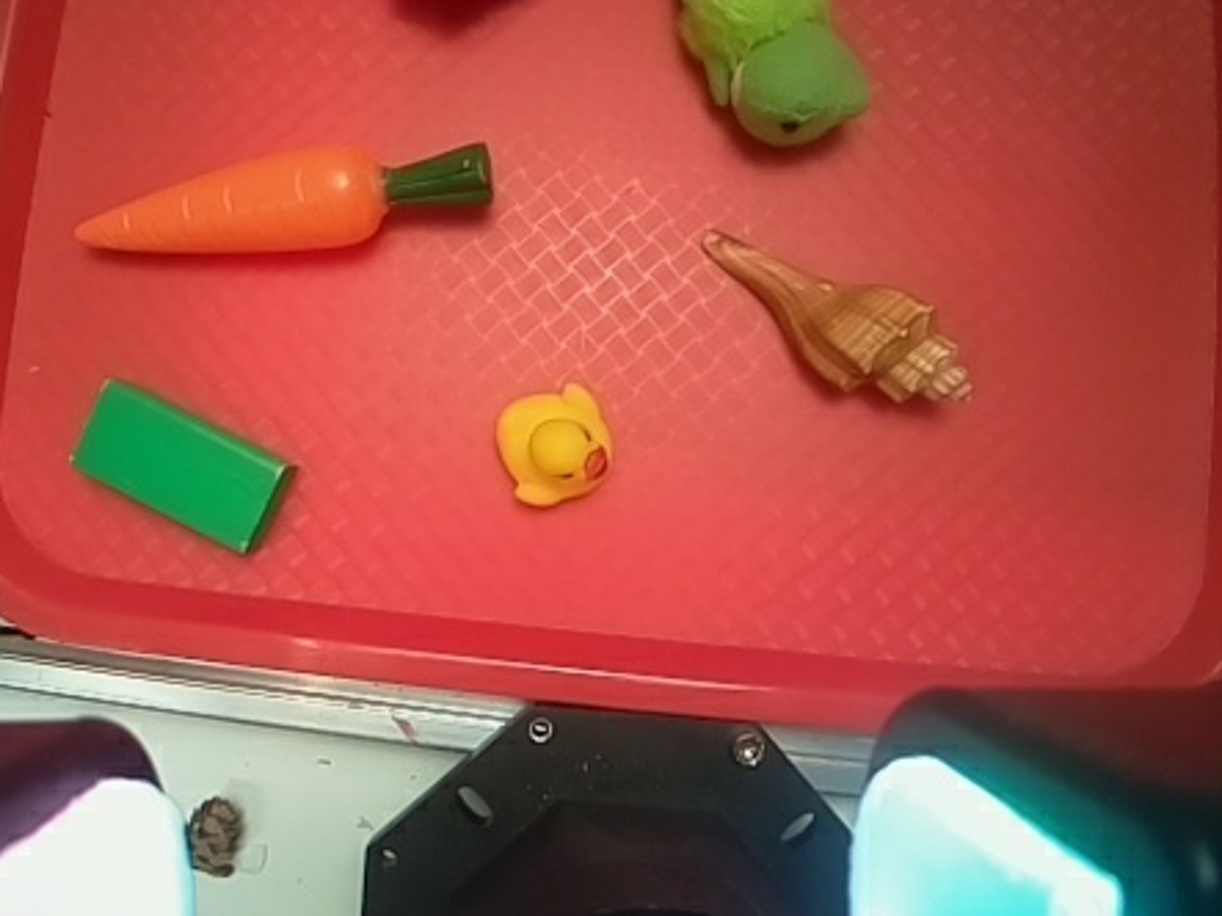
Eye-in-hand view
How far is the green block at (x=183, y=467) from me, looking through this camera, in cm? 27.0 cm
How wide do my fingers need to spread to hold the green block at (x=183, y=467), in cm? 3.1 cm
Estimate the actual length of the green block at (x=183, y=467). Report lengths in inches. 2.5 in
